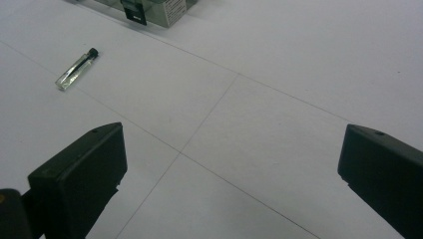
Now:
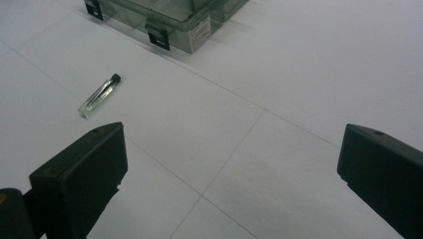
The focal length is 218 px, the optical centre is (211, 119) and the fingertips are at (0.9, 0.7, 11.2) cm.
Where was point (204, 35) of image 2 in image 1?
[179, 9]
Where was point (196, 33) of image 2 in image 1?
[171, 6]
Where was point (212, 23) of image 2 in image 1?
out of view
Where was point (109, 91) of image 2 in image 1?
[87, 65]
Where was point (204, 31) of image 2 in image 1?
[179, 5]
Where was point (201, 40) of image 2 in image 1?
[176, 14]
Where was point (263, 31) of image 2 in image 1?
[238, 6]
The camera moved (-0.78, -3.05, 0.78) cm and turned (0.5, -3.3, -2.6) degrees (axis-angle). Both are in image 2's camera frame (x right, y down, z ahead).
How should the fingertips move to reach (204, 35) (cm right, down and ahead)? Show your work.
In image 1: (179, 9)
Lens distortion: small
With the camera's turn undone = (179, 9) rotated by (-0.5, 3.3, 2.6) degrees = (197, 11)
Shift in y = 11 − 35 = -24 px
Pixels from centre = 11 − 119 = -108 px
Depth = (focal length × move down − pixels from centre × move ahead) / shift = (218 × (-3.05) − (-108) × 0.78) / (-24) = (-664.9 − (-84.24)) / (-24) = -580.66 / (-24) = 24.2 cm
Right of the camera = (x − centre x) × depth / focal length = (204 − 211) × 24.2 / 218 = -0.8 cm
Down from the camera = (y − centre y) × depth / focal length = (35 − 119) × 24.2 / 218 = -9.3 cm
From the fingertips = (right, down, depth) − fingertips = (-0.8, -9.3, 24.2) − (0.9, 0.7, 11.2) = (-1.7, -10.0, 13.0) cm
Is that point where the fingertips would close? no
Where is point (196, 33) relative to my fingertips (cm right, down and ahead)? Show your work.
In image 1: (171, 6)
Lens distortion: small
With the camera's turn undone = (171, 6) rotated by (-0.5, 3.3, 2.6) degrees = (189, 8)
Shift in y = 8 − 33 = -25 px
Pixels from centre = 8 − 119 = -111 px
Depth = (focal length × move down − pixels from centre × move ahead) / shift = (218 × (-3.05) − (-111) × 0.78) / (-25) = (-664.9 − (-86.58)) / (-25) = -578.32 / (-25) = 23.1 cm
Right of the camera = (x − centre x) × depth / focal length = (196 − 211) × 23.1 / 218 = -1.6 cm
Down from the camera = (y − centre y) × depth / focal length = (33 − 119) × 23.1 / 218 = -9.1 cm
From the fingertips = (right, down, depth) − fingertips = (-1.6, -9.1, 23.1) − (0.9, 0.7, 11.2) = (-2.5, -9.8, 11.9) cm
Is that point where the fingertips would close? no
